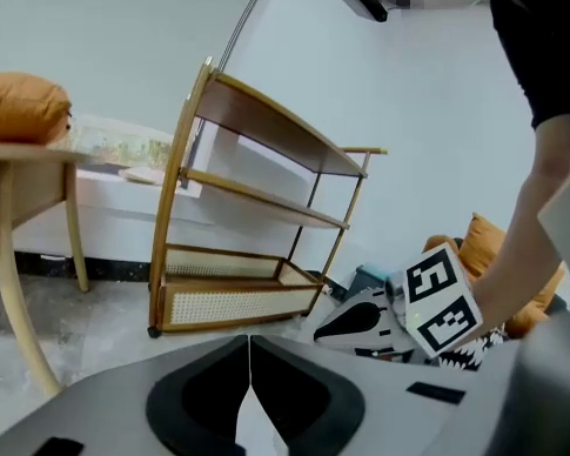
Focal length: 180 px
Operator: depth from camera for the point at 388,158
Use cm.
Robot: About 112.0cm.
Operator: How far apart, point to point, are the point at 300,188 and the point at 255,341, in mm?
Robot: About 924mm.
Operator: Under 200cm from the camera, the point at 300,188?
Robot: Yes.
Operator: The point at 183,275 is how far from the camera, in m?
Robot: About 0.645m.
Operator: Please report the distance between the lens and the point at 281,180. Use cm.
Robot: About 87.1cm.
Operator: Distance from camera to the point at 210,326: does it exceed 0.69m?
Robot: No.
